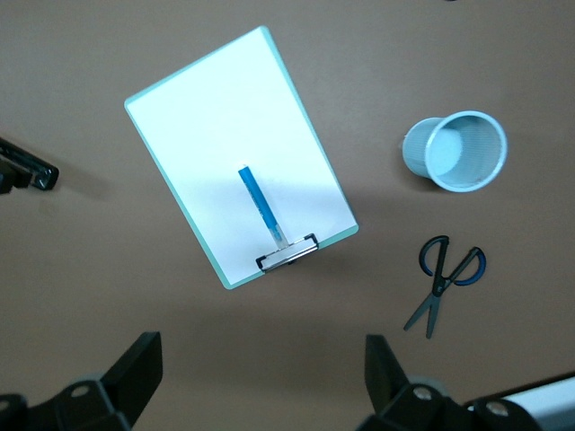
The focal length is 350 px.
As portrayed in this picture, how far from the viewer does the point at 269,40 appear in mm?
457

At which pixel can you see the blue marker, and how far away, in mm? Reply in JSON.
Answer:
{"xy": [260, 204], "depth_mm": 489}

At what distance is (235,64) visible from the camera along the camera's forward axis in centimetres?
46.4

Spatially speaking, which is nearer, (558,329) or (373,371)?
(373,371)

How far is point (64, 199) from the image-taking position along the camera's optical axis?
51.5 centimetres

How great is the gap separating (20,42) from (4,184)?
0.20 metres

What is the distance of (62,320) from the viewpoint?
1.826ft

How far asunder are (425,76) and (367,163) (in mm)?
136

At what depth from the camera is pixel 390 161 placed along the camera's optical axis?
485 millimetres

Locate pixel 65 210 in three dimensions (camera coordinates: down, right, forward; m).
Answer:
(-0.010, -0.337, 0.518)

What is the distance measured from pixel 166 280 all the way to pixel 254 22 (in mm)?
390

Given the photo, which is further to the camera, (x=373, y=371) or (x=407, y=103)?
(x=407, y=103)

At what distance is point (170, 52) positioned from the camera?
466mm

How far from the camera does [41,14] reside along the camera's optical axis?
0.46 meters

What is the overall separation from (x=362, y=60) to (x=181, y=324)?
0.47 meters

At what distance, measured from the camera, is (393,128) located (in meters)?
0.48

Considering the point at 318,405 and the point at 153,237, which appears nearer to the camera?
the point at 153,237

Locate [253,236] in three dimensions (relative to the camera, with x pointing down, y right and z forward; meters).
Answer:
(0.029, -0.053, 0.513)
